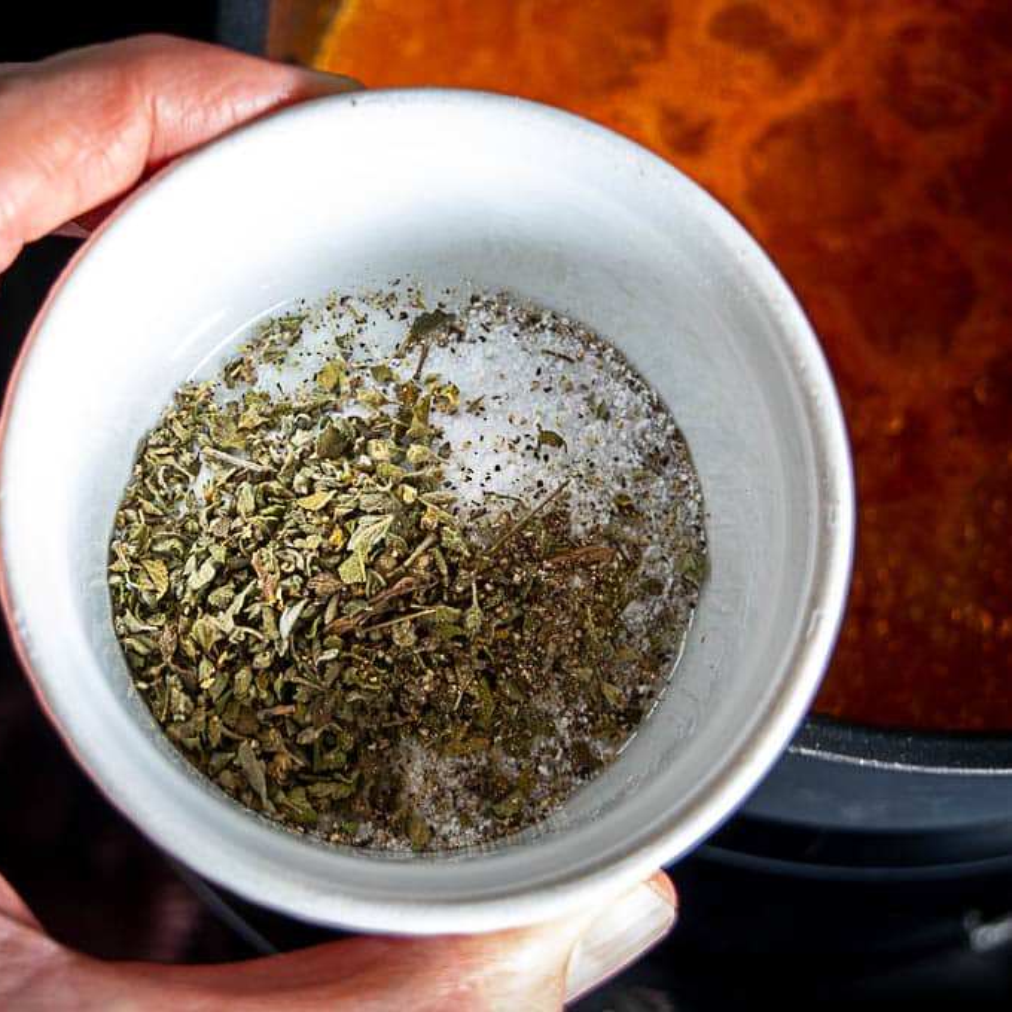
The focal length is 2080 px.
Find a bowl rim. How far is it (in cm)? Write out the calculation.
Position in the image: (685, 814)
Edges: (411, 933), (625, 142)
Span in the image = √((625 - 411)² + (933 - 142)²) = 819 px
Physical span ≈ 8.3 cm
Distance = focal length · physical span / span in the image = 2080 · 8.3 / 819 = 21.1 cm
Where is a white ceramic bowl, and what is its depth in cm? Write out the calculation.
Position in the image: (438, 232)
Edges: (45, 310), (837, 619)
Span in the image = √((837 - 45)² + (619 - 310)²) = 850 px
Physical span ≈ 9.1 cm
Distance = focal length · physical span / span in the image = 2080 · 9.1 / 850 = 22.3 cm
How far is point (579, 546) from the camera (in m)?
0.241
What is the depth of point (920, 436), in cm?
30.6
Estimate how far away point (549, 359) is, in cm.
24.6
